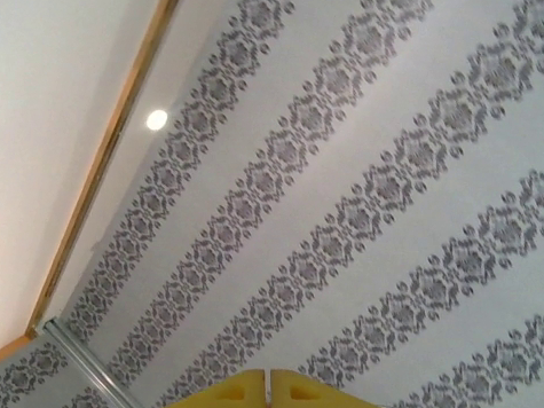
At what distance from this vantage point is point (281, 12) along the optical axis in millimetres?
578

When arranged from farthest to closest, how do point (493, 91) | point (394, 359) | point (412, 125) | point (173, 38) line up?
1. point (173, 38)
2. point (394, 359)
3. point (412, 125)
4. point (493, 91)

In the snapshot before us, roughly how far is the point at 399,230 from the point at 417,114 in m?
0.150

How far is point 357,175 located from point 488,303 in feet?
0.752

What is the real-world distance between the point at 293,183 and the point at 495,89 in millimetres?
274

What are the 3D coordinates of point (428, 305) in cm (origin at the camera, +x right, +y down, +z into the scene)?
(21.0, 13.6, 60.1)

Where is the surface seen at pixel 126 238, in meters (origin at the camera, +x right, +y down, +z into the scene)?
(-0.269, 0.065, 0.826)

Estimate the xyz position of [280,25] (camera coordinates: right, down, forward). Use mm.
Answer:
(10, -227, 583)

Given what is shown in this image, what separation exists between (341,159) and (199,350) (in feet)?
1.518

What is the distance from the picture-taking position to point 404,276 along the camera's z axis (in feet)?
1.988

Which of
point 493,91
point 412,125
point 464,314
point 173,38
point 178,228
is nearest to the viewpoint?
point 493,91

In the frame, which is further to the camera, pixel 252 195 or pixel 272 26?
pixel 252 195

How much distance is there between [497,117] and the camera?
1.641 ft

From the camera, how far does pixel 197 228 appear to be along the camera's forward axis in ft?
2.446

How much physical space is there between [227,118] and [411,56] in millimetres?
266

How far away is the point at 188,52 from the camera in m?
1.999

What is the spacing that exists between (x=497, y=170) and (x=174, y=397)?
73.9 centimetres

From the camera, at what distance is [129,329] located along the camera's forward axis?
2.953 feet

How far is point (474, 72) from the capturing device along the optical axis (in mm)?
499

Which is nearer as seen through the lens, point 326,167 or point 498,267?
point 498,267

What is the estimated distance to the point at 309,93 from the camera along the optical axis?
592mm

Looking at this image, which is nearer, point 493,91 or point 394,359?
point 493,91

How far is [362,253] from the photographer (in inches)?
24.57
